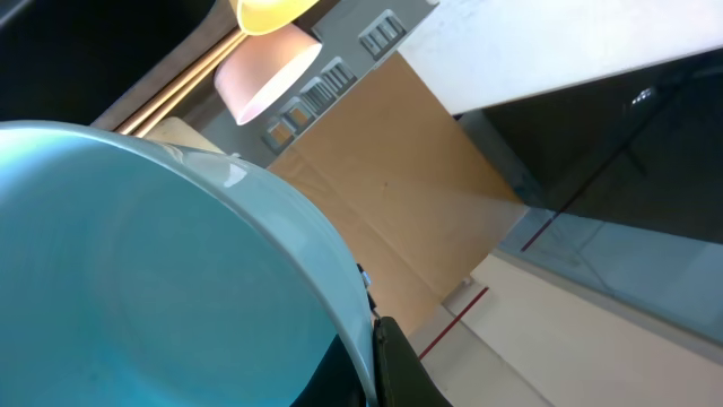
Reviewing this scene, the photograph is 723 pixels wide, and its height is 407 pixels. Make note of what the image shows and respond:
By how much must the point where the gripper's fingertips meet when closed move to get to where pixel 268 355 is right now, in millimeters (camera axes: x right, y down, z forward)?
(-34, 20, 36)

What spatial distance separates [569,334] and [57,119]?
2.323 meters

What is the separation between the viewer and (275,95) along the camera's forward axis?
43.0cm

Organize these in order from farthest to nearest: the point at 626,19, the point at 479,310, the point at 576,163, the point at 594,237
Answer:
the point at 479,310 > the point at 594,237 > the point at 576,163 > the point at 626,19

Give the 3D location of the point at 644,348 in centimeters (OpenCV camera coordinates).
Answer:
(127.9, 66.0, 165.9)

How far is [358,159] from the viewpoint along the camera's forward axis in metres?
1.067

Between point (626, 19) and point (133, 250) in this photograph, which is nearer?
point (133, 250)

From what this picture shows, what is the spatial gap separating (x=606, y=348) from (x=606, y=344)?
2.4 centimetres

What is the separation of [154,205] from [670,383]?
6.832 ft

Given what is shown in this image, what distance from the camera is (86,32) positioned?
0.149 metres

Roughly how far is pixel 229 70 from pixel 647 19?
0.514m

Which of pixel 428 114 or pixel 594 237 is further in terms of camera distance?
pixel 594 237

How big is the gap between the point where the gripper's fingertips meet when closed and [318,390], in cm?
3.7

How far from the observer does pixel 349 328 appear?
0.067m

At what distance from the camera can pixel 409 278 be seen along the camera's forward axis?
1147 millimetres

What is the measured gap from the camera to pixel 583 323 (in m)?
1.947

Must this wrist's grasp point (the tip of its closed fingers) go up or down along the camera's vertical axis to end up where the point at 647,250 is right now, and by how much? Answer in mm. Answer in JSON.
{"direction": "down", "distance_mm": 176}

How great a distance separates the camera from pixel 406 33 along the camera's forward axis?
498mm

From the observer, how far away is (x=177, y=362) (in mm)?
129

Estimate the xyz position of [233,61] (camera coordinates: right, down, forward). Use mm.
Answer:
(-118, -128, 328)

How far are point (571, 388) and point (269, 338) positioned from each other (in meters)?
2.167

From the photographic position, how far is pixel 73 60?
0.151m

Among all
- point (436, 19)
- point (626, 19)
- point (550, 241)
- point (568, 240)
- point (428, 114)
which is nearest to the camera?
point (626, 19)

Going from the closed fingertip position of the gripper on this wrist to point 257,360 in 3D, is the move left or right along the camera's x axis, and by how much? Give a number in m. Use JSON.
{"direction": "left", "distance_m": 0.038}

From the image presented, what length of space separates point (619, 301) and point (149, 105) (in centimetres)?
226.4

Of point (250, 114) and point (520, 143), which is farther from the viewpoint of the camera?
point (520, 143)

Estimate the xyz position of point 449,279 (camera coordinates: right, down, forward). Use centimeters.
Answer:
(27.0, 24.1, 117.3)
